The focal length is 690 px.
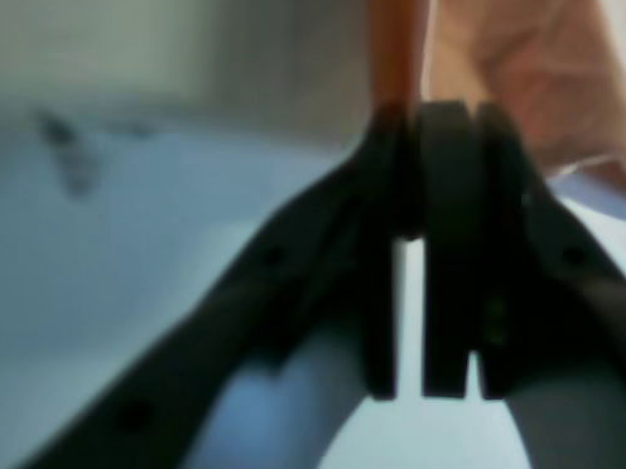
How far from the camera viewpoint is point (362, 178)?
9.9 cm

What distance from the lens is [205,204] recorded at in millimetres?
134

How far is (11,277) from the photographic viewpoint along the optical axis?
12.4 cm

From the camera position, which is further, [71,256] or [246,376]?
[71,256]

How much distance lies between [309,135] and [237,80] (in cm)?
1.8

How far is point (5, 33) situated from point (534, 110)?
0.107 metres

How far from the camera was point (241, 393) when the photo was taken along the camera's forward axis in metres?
0.071

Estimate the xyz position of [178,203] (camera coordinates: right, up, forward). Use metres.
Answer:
(-0.024, 0.006, 0.132)

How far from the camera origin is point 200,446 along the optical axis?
0.064m

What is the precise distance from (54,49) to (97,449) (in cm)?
8.1

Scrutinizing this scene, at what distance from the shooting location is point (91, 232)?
0.128 m

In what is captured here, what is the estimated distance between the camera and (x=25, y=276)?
0.124 meters

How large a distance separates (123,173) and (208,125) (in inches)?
0.68

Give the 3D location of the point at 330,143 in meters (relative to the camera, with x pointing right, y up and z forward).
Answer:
(0.004, 0.019, 0.142)

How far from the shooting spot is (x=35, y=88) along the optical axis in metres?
0.122

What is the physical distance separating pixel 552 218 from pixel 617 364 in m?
0.027

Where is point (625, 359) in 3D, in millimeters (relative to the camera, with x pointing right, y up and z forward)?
(31, -13, 65)

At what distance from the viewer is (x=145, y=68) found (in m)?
0.128

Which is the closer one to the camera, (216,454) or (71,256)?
(216,454)

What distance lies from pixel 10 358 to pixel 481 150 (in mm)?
85
